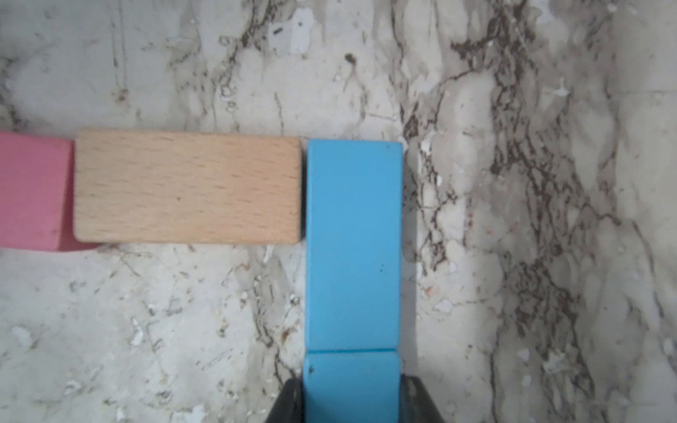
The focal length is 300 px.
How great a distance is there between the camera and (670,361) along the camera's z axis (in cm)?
10.9

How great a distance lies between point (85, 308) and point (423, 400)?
0.10m

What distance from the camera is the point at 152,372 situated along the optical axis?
0.10m

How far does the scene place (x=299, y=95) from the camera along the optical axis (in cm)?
10.3

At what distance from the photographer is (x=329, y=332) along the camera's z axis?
0.09 m

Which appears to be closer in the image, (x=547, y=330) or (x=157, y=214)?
(x=157, y=214)

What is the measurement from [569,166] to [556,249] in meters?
0.03

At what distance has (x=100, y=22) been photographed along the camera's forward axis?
0.10 m

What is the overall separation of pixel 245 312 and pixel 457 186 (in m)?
0.08

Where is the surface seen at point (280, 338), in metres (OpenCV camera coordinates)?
(-0.019, 0.039, 0.099)

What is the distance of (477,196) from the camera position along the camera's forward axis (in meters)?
0.11

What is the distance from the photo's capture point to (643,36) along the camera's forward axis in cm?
11.4

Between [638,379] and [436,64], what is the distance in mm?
133

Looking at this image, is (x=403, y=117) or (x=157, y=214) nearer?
(x=157, y=214)

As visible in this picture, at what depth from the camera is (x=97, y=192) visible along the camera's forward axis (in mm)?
83

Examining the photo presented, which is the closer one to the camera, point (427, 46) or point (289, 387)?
point (289, 387)

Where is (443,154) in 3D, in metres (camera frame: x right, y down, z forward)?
(0.037, -0.018, 0.106)

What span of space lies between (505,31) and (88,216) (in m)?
0.14

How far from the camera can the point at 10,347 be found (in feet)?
0.30

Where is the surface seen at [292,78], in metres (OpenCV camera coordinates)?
(-0.015, -0.041, 0.103)

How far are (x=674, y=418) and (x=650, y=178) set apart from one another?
86mm
